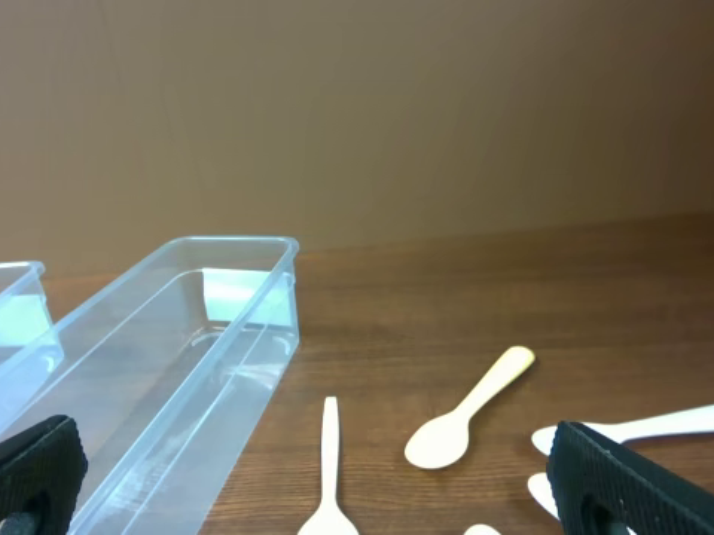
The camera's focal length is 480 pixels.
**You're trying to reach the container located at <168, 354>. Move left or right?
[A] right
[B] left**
B

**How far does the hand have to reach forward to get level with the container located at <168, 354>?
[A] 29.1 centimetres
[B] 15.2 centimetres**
A

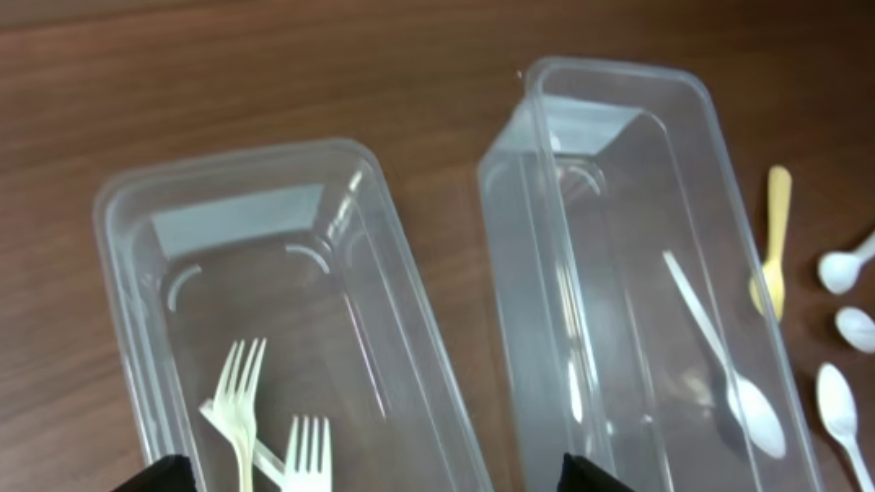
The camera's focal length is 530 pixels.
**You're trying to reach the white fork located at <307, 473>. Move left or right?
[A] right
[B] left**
B

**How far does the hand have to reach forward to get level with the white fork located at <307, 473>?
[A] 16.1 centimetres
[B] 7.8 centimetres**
A

